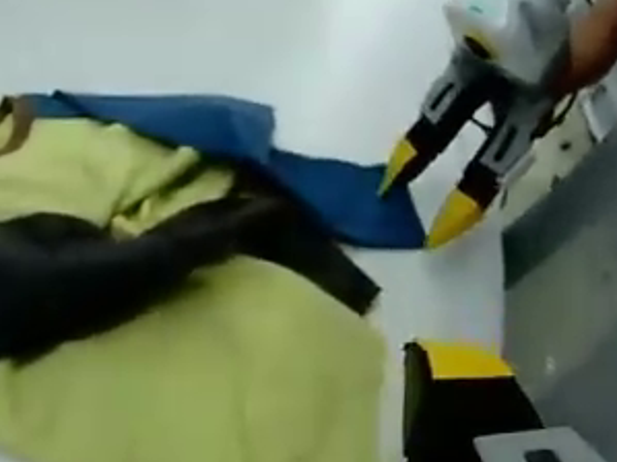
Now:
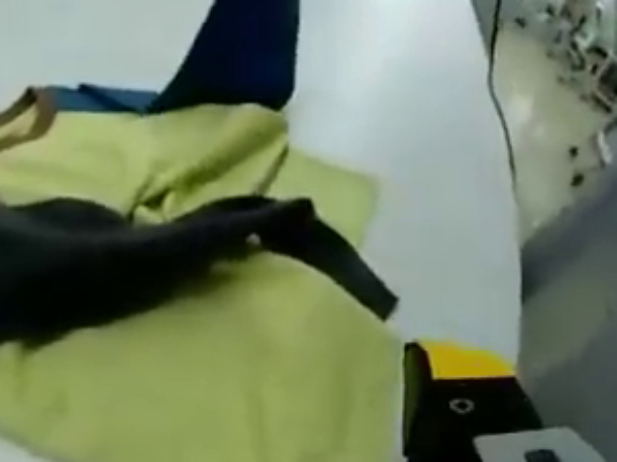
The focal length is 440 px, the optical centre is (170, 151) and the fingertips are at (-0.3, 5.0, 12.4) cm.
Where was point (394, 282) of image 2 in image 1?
[374, 278]
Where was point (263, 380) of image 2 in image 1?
[246, 384]
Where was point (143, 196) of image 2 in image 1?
[120, 206]
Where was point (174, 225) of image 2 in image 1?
[152, 234]
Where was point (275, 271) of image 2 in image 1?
[253, 274]
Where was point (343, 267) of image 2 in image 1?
[321, 266]
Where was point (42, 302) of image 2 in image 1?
[28, 318]
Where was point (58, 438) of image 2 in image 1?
[53, 450]
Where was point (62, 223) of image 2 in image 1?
[43, 238]
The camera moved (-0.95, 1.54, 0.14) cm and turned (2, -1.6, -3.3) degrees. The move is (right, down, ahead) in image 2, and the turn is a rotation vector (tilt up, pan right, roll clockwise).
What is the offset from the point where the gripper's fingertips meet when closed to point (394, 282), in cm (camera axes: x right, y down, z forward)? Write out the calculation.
Same point in image 1: (374, 278)
Lens distortion: noticeable, but triangulation still works here
With the camera's turn undone = (374, 278) rotated by (-2, 1.6, 3.3) degrees = (383, 309)
Parallax in y = 309 - 282 = 27 px
Pixels from centre = 309 - 151 = 158 px
Depth = (focal length × move down - pixels from centre × move ahead) / parallax = (440 × 1.54 - 158 × 0.14) / 27 = (677.6 - 22.12) / 27 = 655.48 / 27 = 24.3 cm
Right of the camera ≈ 14.2 cm
Down from the camera ≈ 8.3 cm
From the fingertips = (right, down, depth) - fingertips = (14.2, 8.3, 24.3) - (-0.3, 5.0, 12.4) = (14.5, 3.3, 11.9) cm
Between the fingers? no
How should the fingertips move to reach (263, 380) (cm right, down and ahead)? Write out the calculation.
Same point in image 1: (246, 384)
Lens distortion: too large to triangulate
Depth by eye ≈ 19.8 cm
Right of the camera ≈ 4.7 cm
Down from the camera ≈ 11.6 cm
From the fingertips = (right, down, depth) - fingertips = (4.7, 11.6, 19.8) - (-0.3, 5.0, 12.4) = (5.0, 6.6, 7.4) cm
Between the fingers? no
